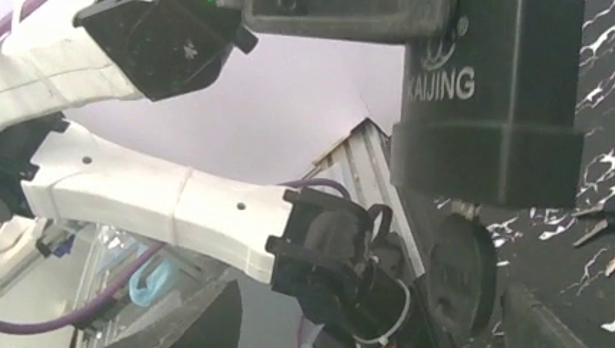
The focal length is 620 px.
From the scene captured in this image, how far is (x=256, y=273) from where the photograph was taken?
487 mm

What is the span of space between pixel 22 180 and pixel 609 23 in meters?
0.545

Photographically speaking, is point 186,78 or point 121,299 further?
point 121,299

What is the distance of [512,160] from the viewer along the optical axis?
0.119 m

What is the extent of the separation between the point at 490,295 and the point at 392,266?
0.466m

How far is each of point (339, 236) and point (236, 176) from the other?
38.7 cm

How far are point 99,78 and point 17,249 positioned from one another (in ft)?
3.693

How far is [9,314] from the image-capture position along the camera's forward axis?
4.434 ft

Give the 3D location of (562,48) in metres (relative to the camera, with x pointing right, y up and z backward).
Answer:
(0.051, 0.025, -0.120)

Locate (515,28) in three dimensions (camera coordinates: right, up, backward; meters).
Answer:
(0.040, 0.028, -0.118)

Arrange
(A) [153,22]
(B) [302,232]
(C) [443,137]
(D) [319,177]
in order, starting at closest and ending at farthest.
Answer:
(C) [443,137] → (A) [153,22] → (B) [302,232] → (D) [319,177]

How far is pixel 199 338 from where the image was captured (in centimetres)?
11.4

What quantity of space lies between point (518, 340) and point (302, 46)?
654 millimetres

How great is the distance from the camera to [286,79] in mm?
771

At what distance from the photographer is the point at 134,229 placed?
0.502 metres

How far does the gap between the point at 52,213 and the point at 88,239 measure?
2.789 ft

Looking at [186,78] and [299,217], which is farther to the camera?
[299,217]

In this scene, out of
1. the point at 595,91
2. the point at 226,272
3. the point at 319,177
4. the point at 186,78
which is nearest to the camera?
the point at 186,78

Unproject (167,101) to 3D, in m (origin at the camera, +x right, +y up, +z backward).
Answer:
(-0.164, 0.085, -0.774)

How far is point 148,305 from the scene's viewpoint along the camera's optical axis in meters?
0.927

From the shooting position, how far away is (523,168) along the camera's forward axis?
0.394ft

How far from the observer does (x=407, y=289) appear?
1.788ft
